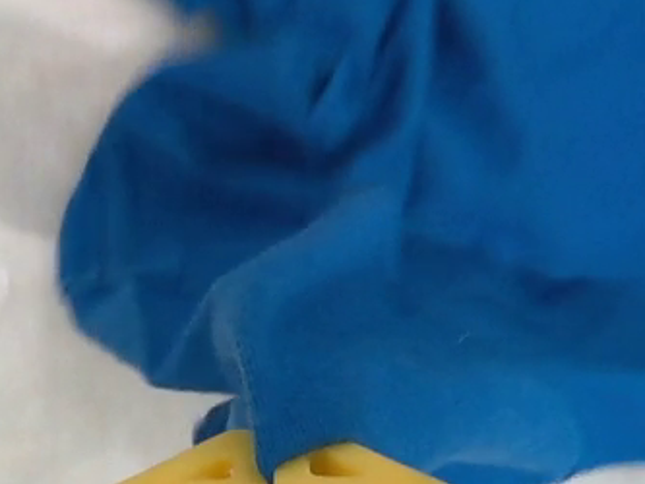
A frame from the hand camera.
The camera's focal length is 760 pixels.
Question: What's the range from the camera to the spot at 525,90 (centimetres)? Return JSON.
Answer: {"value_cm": 37.0}

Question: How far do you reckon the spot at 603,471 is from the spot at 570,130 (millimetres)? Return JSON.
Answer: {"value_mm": 159}

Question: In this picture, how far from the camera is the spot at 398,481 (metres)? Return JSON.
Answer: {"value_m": 0.078}

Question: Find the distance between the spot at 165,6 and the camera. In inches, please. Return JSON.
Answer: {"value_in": 13.0}

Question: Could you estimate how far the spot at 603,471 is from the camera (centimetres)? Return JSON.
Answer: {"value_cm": 36.0}

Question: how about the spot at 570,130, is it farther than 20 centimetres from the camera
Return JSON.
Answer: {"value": true}

